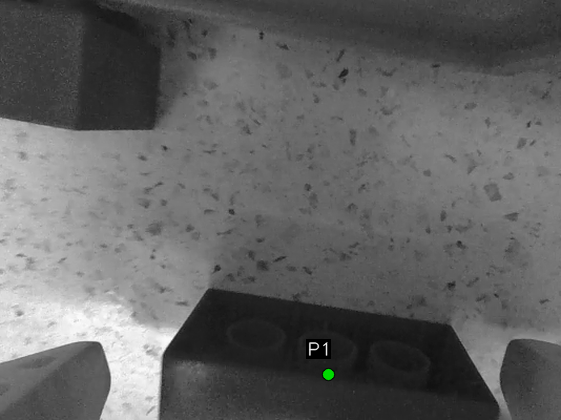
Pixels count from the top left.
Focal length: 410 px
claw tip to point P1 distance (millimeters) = 15
